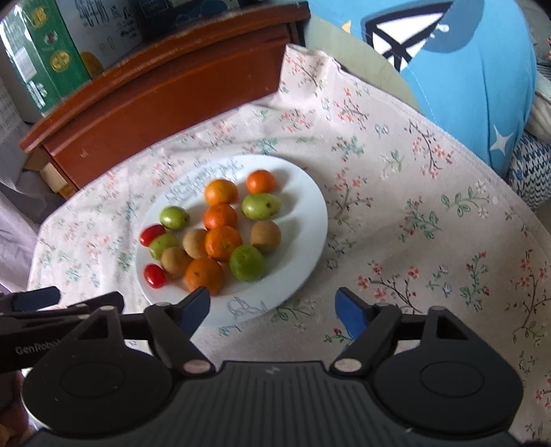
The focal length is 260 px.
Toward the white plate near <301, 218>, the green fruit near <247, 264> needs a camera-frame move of 4.7 centimeters right, 3.8 centimeters up and 4.1 centimeters forward.
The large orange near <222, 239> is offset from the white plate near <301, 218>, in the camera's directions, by 7.0 centimeters left, 2.0 centimeters down and 2.3 centimeters back.
